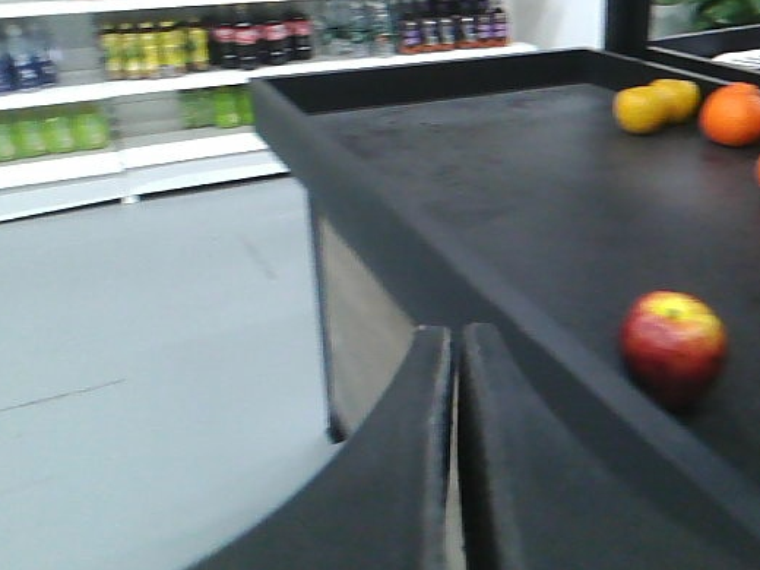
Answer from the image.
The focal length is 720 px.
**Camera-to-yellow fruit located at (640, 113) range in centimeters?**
Approx. 117.1 cm.

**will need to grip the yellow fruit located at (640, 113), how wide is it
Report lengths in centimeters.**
Approx. 8.9 cm.

